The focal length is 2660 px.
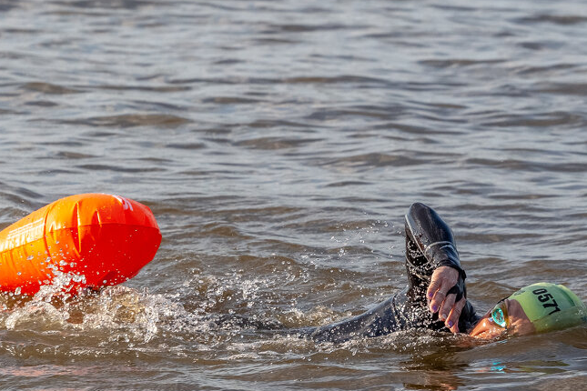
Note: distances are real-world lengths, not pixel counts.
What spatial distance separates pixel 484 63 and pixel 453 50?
39.1 inches

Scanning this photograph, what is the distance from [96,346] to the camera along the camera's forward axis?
1493 centimetres

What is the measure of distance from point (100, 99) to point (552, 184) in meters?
5.54

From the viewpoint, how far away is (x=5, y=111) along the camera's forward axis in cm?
2418

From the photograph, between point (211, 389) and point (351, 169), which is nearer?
point (211, 389)

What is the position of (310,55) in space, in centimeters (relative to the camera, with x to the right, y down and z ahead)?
(18, -147, 2772)

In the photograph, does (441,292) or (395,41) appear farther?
(395,41)

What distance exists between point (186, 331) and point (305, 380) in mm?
1719

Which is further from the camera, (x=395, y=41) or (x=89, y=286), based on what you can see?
(x=395, y=41)

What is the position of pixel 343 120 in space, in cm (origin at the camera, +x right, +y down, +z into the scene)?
(45, -68, 2393)

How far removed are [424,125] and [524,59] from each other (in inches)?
157

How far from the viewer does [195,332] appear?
50.9 ft

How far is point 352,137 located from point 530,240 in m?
4.55

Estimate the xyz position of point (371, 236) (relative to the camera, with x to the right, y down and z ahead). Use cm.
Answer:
(56, 30, 1903)

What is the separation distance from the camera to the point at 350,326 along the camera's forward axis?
1533 centimetres

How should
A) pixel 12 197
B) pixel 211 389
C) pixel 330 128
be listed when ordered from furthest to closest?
pixel 330 128 > pixel 12 197 > pixel 211 389

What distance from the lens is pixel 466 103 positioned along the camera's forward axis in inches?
987

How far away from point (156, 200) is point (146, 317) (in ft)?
14.3

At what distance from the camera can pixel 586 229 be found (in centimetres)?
1909

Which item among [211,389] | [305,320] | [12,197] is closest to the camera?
[211,389]

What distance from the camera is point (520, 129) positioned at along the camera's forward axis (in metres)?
23.6

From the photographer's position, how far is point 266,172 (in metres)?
21.4

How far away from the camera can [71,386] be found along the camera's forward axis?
13671mm
